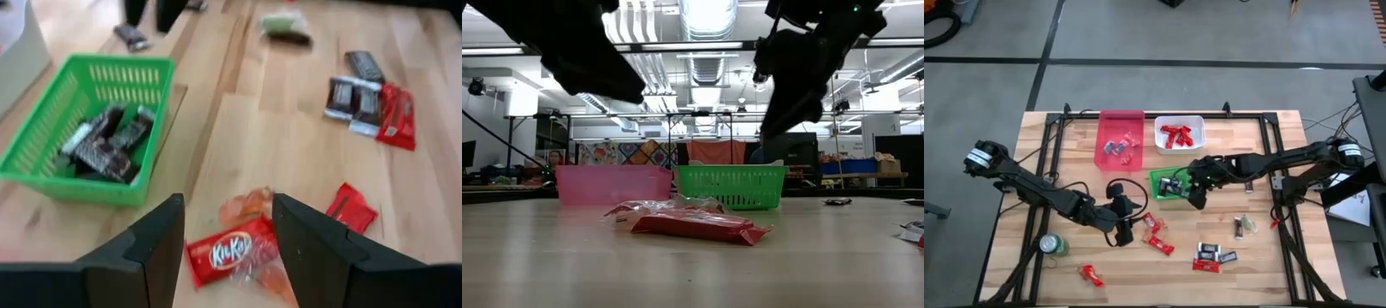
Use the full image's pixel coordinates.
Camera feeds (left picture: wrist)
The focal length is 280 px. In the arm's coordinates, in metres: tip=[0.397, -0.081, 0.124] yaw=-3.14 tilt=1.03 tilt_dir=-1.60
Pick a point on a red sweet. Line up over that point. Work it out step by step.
Red sweet: pixel (229, 251)
Spot straight below the gripper: (212, 284)
Offset right in the picture ~ 0.013 m
Offset up in the picture ~ 0.022 m
Picture right, in the arm's axes = (cos(yaw), sin(yaw)) = (cos(-3.14), sin(-3.14)) = (-1.000, -0.002)
Picture up, in the arm's axes = (-sin(yaw), cos(yaw)) = (0.002, -1.000)
Move = offset right * picture right + offset up * picture up = 0.013 * (-1.000, -0.002) + 0.022 * (0.002, -1.000) = (-0.013, -0.022) m
Goal = tip + move = (0.397, -0.081) + (-0.013, -0.022) = (0.384, -0.103) m
Distance to move = sqrt((-0.013)**2 + (-0.022)**2) = 0.026 m
Lined up already (within 0.02 m)? 0.026 >= 0.02, so no
